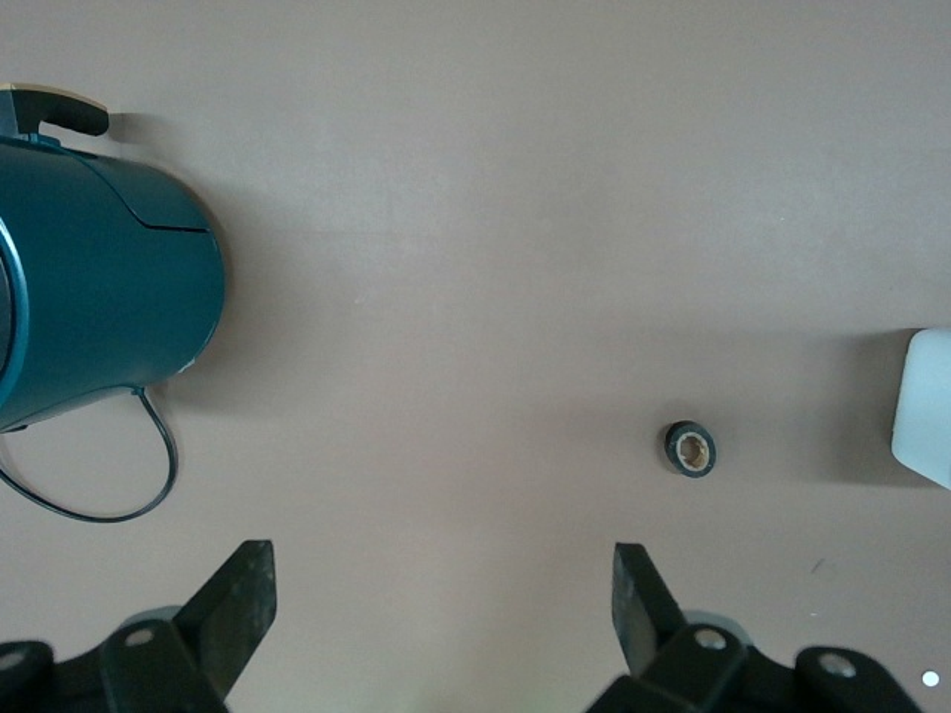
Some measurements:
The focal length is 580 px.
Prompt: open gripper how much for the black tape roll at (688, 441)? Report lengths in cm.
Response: 5.9 cm

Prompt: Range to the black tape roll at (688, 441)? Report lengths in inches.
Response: 23.4 in

